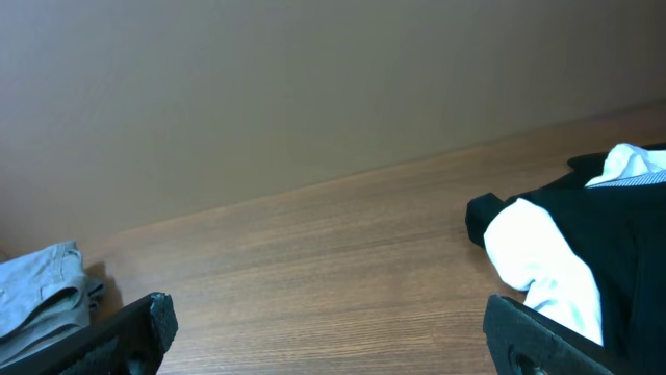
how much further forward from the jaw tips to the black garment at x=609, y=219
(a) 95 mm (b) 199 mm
(b)
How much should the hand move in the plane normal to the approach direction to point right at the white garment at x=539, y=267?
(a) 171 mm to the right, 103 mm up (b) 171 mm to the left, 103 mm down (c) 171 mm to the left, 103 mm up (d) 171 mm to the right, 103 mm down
(d)
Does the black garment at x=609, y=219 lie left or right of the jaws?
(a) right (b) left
(a)
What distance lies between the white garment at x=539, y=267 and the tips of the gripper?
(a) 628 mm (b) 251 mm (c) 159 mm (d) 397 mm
(b)
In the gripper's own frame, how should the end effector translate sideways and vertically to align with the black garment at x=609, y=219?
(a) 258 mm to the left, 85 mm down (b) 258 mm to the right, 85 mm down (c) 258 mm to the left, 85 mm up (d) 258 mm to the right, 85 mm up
(b)
